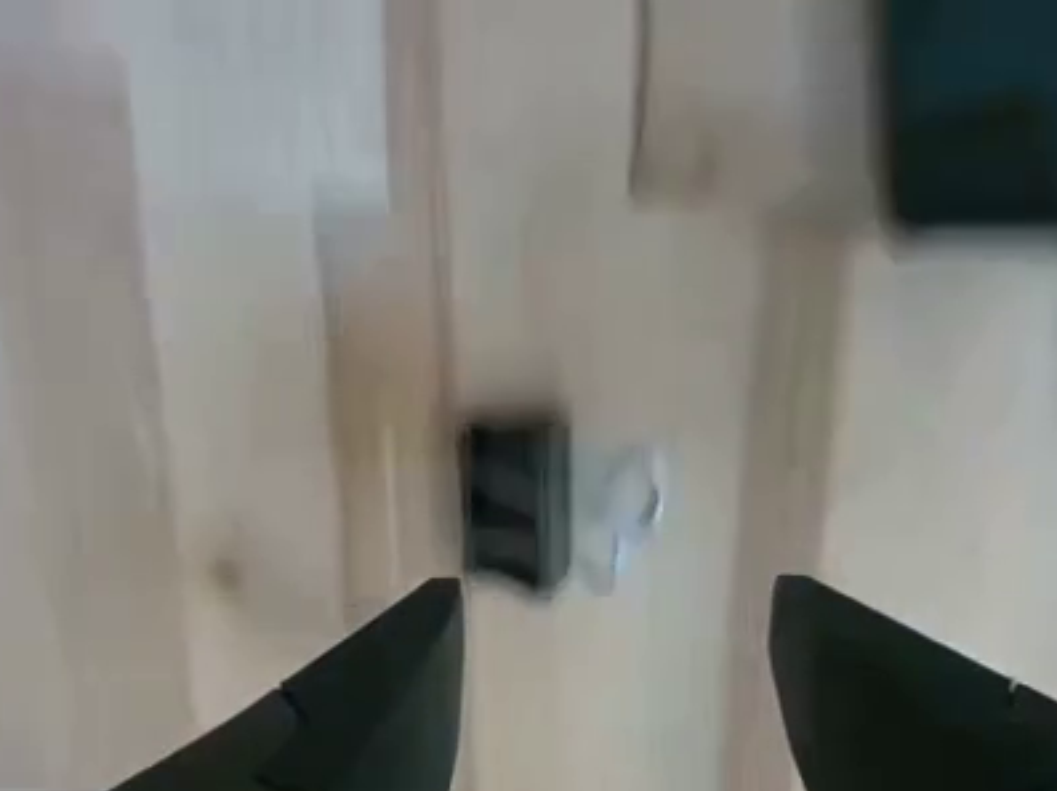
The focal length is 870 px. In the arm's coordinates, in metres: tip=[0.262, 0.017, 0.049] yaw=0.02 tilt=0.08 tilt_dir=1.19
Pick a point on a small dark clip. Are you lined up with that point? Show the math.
Small dark clip: at (515, 502)
Spot straight below the gripper: (595, 484)
Gap right in the picture ≈ -0.016 m
Gap up in the picture ≈ -0.003 m
Picture right, in the arm's axes = (cos(yaw), sin(yaw)) = (cos(0.02), sin(0.02)) = (1.000, 0.020)
Picture up, in the arm's axes = (-sin(yaw), cos(yaw)) = (-0.020, 1.000)
Move = gap right × picture right + gap up × picture up = -0.016 × (1.000, 0.020) + (-0.003) × (-0.020, 1.000) = (-0.016, -0.003) m
New position = tip + move = (0.262, 0.017) + (-0.016, -0.003) = (0.246, 0.014) m
Length of the move = √((-0.016)² + (-0.003)²) = 0.016 m
Lined up (within 0.02 m)? 0.016 < 0.02, so yes
